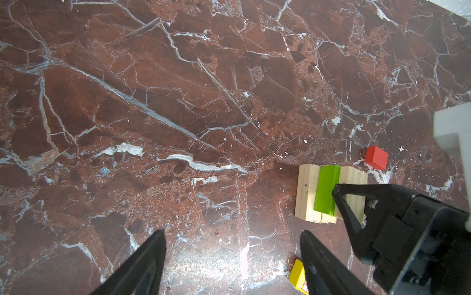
Using clock directions with 12 straight ahead, is the lime-green bar nearer 9 o'clock or 3 o'clock for someone behind the camera facing the same way?
Answer:
3 o'clock.
The lime-green bar gets reached by a sideways scan starting at the image centre if the scan goes which way, right or left?
Answer:
Right.
Which side of the image has the red cube at pixel <376, 156> in it, left or right?
Answer:
Right.
Which side edge of the image, right or left, would the red cube at pixel <376, 156> reach first if pushed sideways along the shortest route out?
Answer:
Right.
